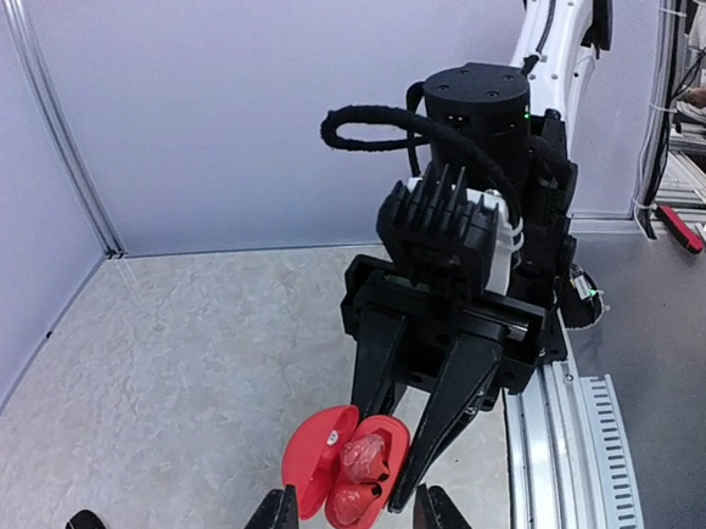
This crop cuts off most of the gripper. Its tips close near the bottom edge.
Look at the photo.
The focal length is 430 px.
the red charging case @ (x=312, y=459) depth along approach from the jaw tips ... 4 centimetres
the red charging case @ (x=312, y=459) side relative to gripper (left/right) ... left
